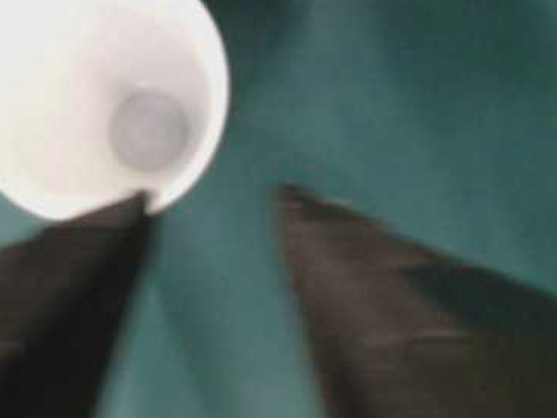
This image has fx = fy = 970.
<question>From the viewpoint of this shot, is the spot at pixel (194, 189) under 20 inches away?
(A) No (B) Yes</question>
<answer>B</answer>
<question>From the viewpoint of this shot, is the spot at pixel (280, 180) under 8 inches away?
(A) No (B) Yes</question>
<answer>A</answer>
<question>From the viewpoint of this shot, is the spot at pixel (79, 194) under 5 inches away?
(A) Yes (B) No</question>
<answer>B</answer>
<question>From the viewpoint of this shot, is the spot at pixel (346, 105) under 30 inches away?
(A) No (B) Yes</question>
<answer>B</answer>
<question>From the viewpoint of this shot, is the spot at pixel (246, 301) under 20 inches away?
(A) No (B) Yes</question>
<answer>B</answer>
